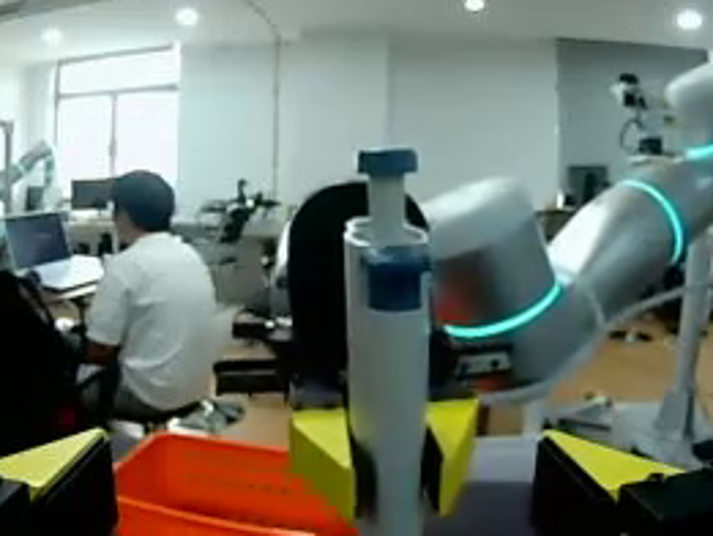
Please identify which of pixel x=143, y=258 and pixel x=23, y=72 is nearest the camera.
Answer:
pixel x=143, y=258
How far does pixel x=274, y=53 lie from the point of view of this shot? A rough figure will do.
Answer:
5.2 m
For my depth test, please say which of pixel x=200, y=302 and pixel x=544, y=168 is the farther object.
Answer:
pixel x=544, y=168
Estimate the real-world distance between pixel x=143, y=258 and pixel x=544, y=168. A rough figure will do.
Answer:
4.2 m
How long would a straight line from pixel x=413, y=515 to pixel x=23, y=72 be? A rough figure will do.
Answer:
6.8 m
